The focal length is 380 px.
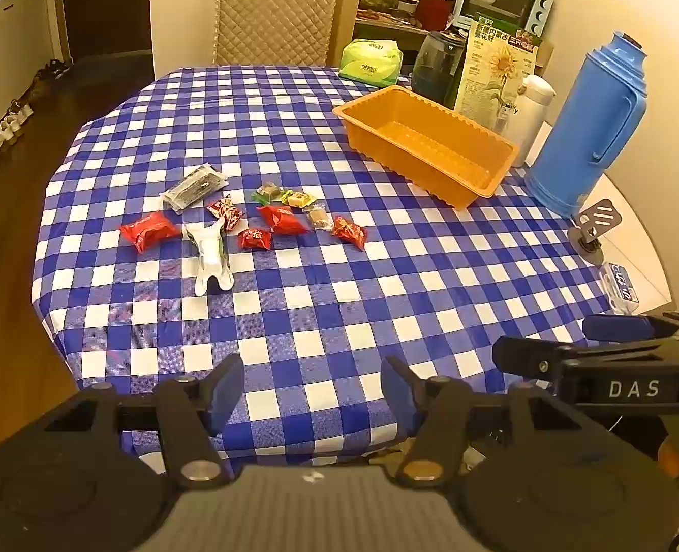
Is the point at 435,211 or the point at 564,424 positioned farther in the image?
the point at 435,211

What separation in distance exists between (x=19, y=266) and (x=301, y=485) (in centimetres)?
169.1

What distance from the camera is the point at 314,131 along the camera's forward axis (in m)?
0.619

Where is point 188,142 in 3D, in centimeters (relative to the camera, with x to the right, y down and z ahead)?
(-23.8, -21.4, 54.6)

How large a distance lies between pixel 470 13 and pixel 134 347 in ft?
5.109

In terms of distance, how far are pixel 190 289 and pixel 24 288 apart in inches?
49.95

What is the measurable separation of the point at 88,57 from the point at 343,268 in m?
3.417

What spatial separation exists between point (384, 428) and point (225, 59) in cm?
133.0

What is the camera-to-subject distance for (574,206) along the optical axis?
602 millimetres

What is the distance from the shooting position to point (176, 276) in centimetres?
39.4

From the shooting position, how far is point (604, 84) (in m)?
0.431

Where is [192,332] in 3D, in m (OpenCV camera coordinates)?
(-0.147, 0.057, 0.358)

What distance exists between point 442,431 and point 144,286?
0.385m

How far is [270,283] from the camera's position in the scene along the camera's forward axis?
41.2 centimetres

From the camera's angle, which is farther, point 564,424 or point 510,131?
point 510,131

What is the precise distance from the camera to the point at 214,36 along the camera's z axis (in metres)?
1.100

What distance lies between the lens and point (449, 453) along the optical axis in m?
0.066

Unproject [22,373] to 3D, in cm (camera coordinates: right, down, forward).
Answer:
(-105.9, 33.9, 91.2)

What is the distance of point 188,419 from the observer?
75 millimetres

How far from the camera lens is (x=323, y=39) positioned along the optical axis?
1.198m

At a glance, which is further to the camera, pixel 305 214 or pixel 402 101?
pixel 402 101

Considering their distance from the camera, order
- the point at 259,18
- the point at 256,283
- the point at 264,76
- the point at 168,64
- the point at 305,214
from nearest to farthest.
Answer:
the point at 256,283 → the point at 305,214 → the point at 264,76 → the point at 259,18 → the point at 168,64

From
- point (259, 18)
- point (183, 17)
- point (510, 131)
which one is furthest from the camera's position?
point (183, 17)
